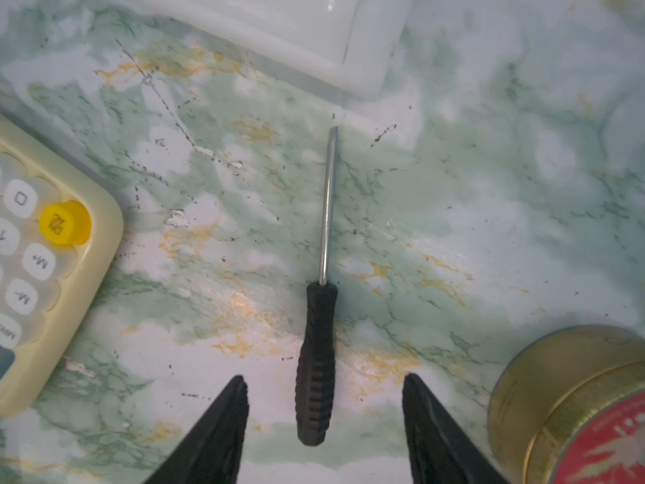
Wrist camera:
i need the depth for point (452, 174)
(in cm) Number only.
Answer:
12.9
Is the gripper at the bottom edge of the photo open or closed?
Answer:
The gripper is open.
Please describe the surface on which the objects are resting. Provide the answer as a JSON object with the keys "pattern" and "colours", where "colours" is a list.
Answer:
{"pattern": "marbled", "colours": ["white", "green", "yellow"]}
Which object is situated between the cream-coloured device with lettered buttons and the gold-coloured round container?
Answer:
The screwdriver with the black handle is situated between them.
